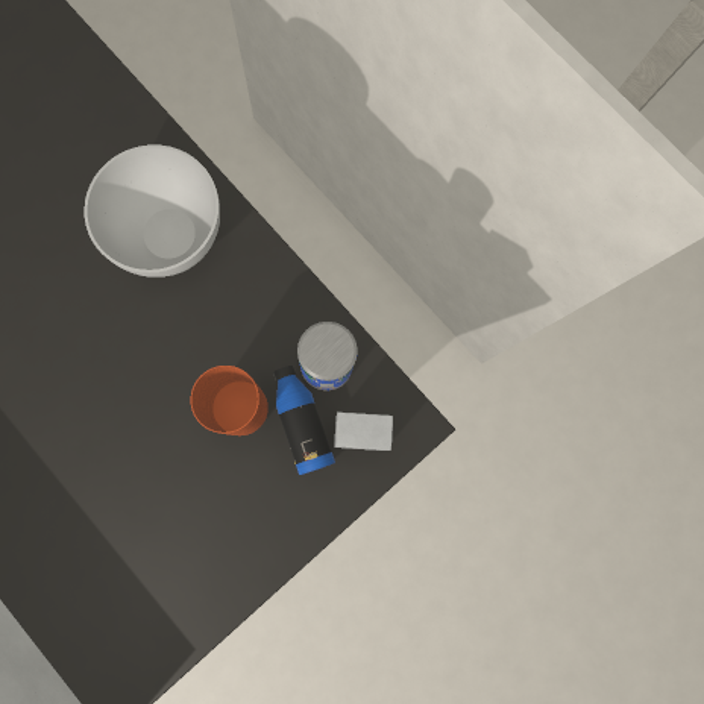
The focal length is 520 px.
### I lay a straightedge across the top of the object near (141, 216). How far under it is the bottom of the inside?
8.1 cm

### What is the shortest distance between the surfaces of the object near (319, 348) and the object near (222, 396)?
6.0 cm

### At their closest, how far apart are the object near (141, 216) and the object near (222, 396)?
14.9 cm

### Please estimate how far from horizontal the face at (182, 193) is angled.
46°

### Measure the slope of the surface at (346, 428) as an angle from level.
0°

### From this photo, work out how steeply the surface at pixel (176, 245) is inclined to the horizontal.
0°

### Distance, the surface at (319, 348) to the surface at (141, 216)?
35.2 cm

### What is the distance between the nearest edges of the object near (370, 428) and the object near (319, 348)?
3.8 cm

